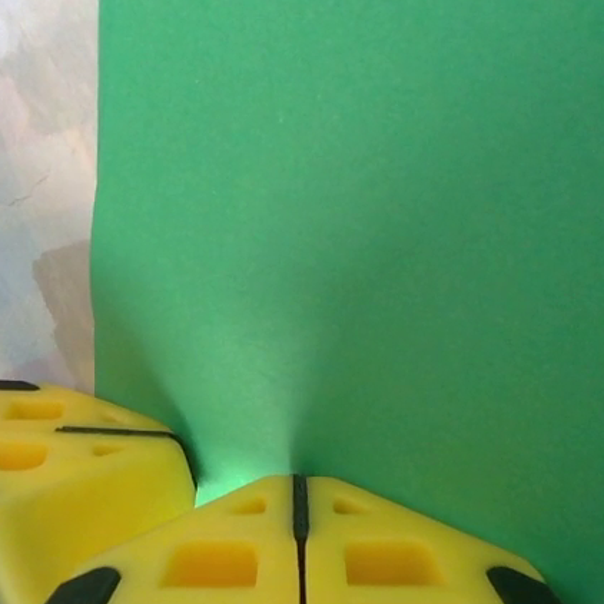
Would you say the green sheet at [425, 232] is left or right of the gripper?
right
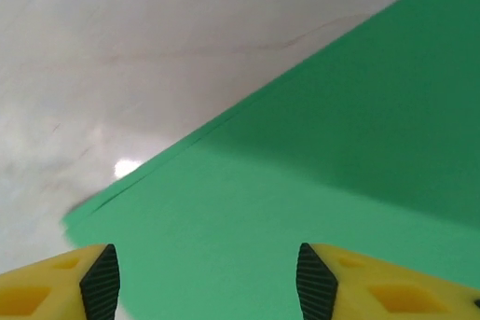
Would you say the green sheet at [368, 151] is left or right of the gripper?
right
